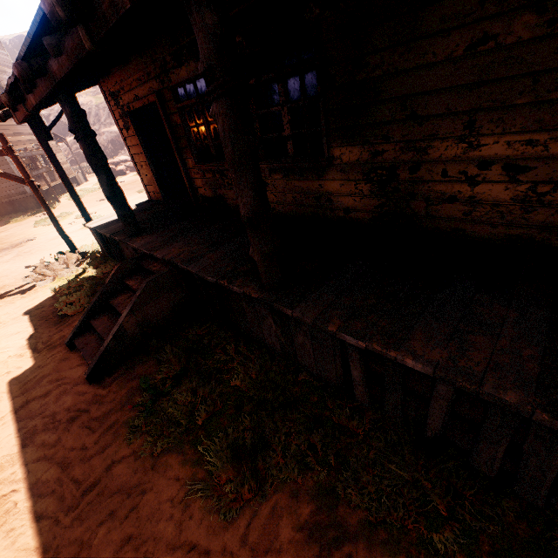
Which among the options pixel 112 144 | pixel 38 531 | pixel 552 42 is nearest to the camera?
pixel 552 42

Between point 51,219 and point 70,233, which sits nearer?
point 51,219

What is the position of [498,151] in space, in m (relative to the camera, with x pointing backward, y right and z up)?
(-2.58, 2.03, 1.18)

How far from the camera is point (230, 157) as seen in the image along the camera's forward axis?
7.52ft

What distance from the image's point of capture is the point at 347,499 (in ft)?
7.19

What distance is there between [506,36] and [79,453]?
5.50 metres

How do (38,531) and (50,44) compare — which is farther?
(50,44)

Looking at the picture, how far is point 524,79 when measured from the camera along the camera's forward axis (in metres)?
2.26

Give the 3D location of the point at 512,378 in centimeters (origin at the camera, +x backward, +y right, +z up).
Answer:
(-171, 143, -61)

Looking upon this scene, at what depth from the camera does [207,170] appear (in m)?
5.78

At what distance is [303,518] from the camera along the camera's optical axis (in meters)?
2.15

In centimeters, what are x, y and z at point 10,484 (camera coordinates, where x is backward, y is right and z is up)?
(-285, -275, -210)

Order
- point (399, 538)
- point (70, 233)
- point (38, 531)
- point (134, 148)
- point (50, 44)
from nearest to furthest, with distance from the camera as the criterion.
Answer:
point (399, 538)
point (38, 531)
point (50, 44)
point (134, 148)
point (70, 233)

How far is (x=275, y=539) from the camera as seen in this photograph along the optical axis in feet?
6.85

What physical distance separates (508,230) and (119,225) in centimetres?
726

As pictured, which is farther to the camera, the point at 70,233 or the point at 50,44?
the point at 70,233

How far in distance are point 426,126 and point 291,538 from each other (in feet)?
12.6

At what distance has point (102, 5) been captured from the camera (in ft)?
6.84

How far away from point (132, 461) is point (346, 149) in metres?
4.26

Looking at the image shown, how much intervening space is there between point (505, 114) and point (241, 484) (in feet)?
13.0

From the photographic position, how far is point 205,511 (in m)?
2.31

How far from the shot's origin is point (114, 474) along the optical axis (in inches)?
107

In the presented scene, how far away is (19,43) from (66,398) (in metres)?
72.0
